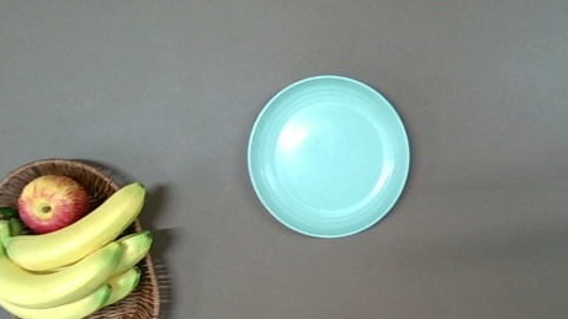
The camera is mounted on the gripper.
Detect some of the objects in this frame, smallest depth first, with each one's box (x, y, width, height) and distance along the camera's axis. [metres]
- yellow banana: [4, 182, 141, 90], 0.546 m
- red apple: [17, 175, 73, 59], 0.556 m
- yellow banana: [113, 230, 40, 45], 0.574 m
- yellow banana: [106, 267, 36, 38], 0.591 m
- turquoise plate: [248, 75, 162, 163], 0.607 m

